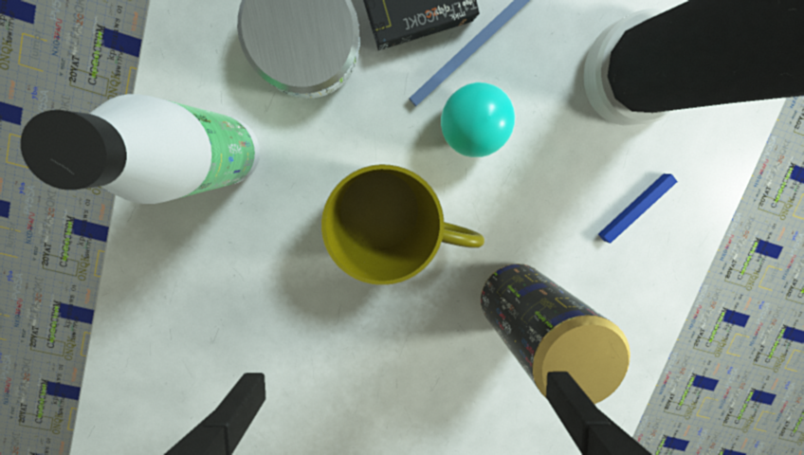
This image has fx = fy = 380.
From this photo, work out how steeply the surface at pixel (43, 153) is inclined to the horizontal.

about 0°

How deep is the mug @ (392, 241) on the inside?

about 7 cm

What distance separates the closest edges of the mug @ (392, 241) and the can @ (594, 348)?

about 4 cm

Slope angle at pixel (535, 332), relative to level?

about 90°

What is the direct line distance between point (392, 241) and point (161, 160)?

about 19 cm

